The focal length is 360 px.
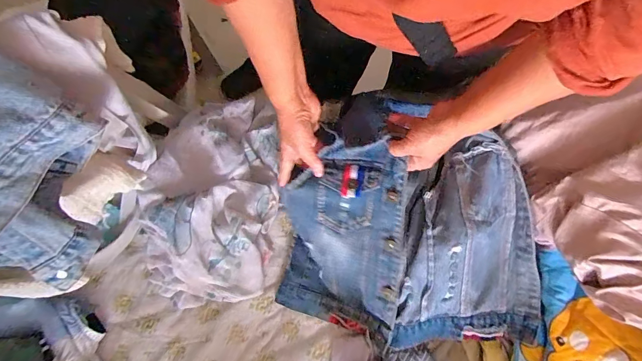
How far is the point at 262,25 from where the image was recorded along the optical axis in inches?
14.84

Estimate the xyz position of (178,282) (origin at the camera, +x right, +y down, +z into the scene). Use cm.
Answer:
(-22.4, 16.0, 57.2)

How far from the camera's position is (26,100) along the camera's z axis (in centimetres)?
28.6

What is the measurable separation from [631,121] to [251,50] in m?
0.45

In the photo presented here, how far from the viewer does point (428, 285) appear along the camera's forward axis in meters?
0.51

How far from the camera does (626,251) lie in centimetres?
39.9

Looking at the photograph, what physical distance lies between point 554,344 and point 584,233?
164 millimetres

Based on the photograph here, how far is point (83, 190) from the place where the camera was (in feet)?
1.38

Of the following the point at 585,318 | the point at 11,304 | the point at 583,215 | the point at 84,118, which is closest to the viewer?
the point at 84,118

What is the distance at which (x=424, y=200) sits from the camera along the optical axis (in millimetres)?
538

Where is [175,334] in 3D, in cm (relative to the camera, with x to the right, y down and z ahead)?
(-23.3, 24.7, 58.6)

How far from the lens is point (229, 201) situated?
58.6 centimetres

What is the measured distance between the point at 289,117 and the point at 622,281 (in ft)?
1.38

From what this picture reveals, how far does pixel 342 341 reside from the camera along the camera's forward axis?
1.874ft

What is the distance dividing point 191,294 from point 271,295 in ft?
0.42

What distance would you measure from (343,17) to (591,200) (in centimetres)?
35.5

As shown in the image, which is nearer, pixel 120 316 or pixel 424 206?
pixel 424 206

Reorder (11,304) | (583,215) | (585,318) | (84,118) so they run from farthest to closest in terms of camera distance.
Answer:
1. (11,304)
2. (585,318)
3. (583,215)
4. (84,118)

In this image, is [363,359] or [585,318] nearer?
[585,318]

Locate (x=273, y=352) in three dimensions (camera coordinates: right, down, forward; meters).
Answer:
(-0.077, 0.278, 0.589)

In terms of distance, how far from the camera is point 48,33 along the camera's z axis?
0.996ft

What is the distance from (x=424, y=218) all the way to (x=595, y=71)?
0.28 m

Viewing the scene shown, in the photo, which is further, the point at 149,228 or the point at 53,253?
the point at 149,228
